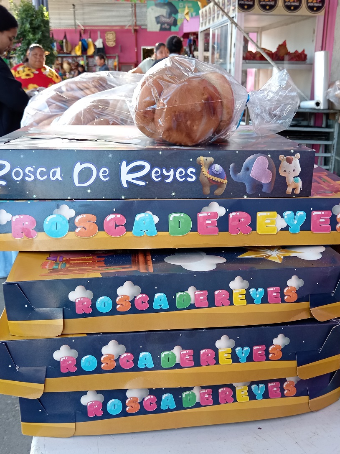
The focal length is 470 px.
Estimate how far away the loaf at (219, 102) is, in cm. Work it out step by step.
Endpoints: (133, 90), (295, 111)
Physical size ~ 27.3 cm
Size in pixels = sqrt((295 - 133)**2 + (111 - 90)**2) = 163 px
Depth = focal length * physical size / size in pixels = 470 * 27.3 / 163 = 78.7 cm
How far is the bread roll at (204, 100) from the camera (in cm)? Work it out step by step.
Endpoints: (133, 93), (294, 114)
Physical size ~ 27.1 cm
Size in pixels = sqrt((294 - 133)**2 + (114 - 93)**2) = 162 px
Depth = focal length * physical size / size in pixels = 470 * 27.1 / 162 = 78.6 cm
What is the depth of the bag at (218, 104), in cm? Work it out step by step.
Endpoints: (133, 92), (294, 113)
Physical size ~ 27.2 cm
Size in pixels = sqrt((294 - 133)**2 + (113 - 92)**2) = 162 px
Depth = focal length * physical size / size in pixels = 470 * 27.2 / 162 = 78.9 cm
